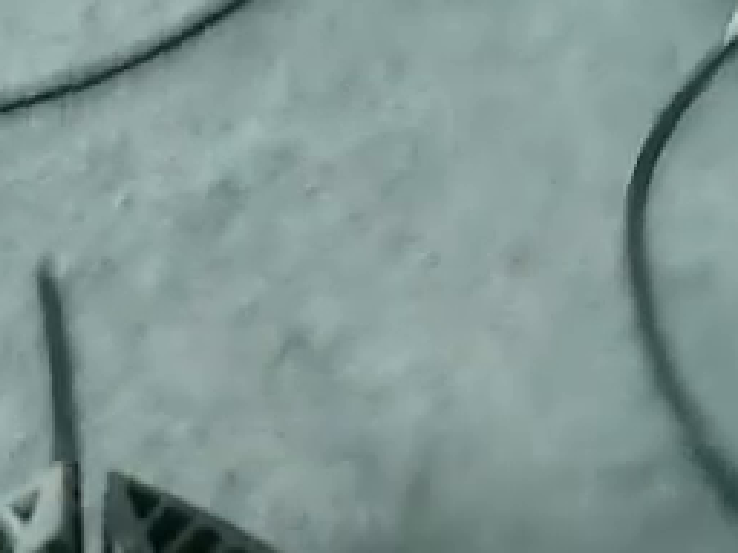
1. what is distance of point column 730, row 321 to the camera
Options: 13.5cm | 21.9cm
21.9cm
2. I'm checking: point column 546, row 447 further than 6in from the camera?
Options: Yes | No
Yes
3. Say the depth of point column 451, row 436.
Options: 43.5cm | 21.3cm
21.3cm
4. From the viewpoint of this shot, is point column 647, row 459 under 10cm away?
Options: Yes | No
No
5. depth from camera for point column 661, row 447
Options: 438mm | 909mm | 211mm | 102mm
211mm
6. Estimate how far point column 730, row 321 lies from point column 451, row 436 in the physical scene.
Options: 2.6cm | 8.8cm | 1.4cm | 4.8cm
4.8cm
